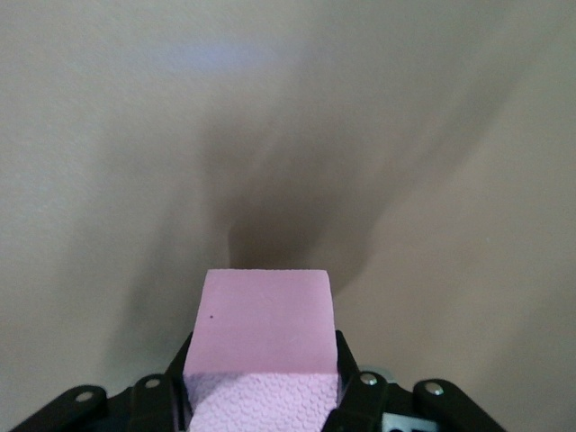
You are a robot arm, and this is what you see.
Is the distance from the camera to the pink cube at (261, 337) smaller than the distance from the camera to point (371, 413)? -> no
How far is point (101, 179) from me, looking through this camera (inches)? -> Its depth is about 6.5 inches.
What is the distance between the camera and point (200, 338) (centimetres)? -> It's roughly 13.0 centimetres from the lens.
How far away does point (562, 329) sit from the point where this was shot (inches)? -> Somewhere near 11.1 inches.
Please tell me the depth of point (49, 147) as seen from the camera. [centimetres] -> The depth is 15.5 centimetres.
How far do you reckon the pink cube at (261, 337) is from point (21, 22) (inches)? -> The distance is about 6.1 inches.
